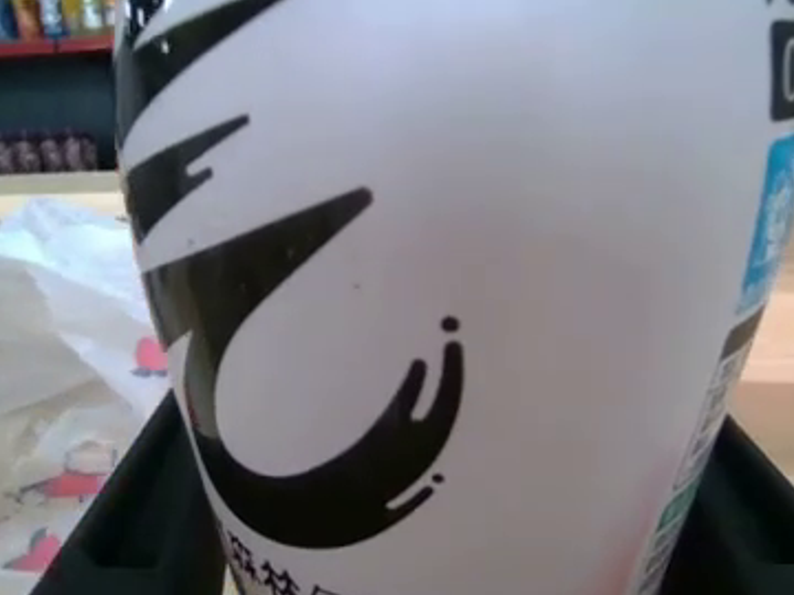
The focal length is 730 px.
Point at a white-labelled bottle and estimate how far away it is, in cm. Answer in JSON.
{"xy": [424, 360], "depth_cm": 6.1}
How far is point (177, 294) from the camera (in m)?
0.07
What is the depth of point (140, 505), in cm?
9.1
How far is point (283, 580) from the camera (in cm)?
7.8
